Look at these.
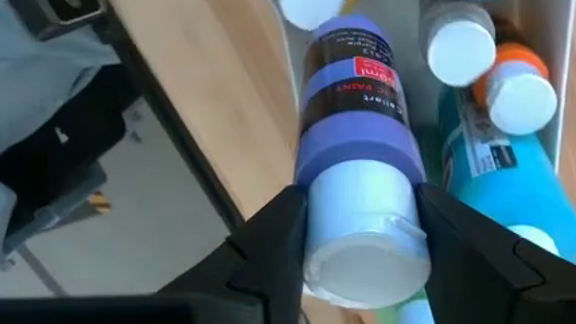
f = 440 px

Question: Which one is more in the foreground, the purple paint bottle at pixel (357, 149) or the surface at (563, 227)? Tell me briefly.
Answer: That's the purple paint bottle at pixel (357, 149).

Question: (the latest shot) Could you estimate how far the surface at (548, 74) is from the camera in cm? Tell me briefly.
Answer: I'd say 19.4 cm.

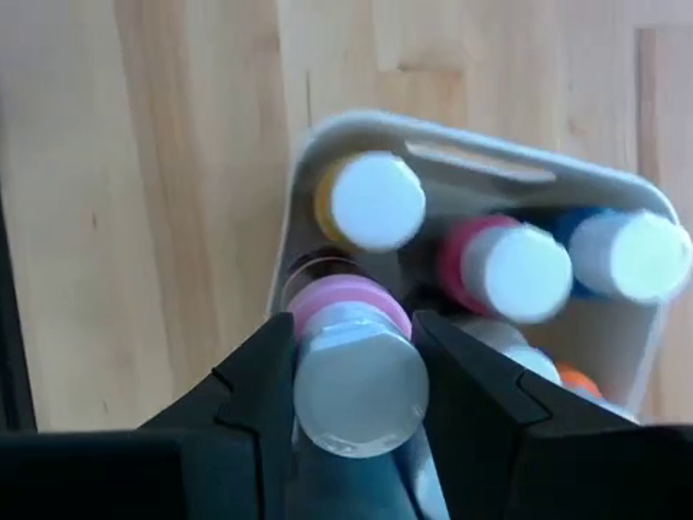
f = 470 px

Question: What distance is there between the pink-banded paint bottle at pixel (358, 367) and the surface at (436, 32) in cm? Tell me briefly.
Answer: They're about 19.8 cm apart.

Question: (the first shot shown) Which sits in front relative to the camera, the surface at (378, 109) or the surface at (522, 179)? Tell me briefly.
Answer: The surface at (378, 109) is the nearer one.

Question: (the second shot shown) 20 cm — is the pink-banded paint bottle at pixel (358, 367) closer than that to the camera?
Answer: Yep

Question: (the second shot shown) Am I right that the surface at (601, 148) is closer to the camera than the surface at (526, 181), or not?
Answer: Nope

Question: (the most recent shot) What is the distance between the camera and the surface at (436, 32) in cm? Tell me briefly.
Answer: Looks like 23.1 cm.

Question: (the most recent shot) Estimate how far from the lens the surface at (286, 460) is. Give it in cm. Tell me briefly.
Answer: The camera is 8.7 cm from the surface at (286, 460).

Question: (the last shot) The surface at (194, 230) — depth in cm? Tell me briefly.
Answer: I'd say 22.7 cm.

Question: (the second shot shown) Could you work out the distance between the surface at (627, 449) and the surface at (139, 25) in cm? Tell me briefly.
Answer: Straight line: 24.7 cm.

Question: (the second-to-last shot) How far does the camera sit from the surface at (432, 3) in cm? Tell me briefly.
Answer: Maybe 19.4 cm.

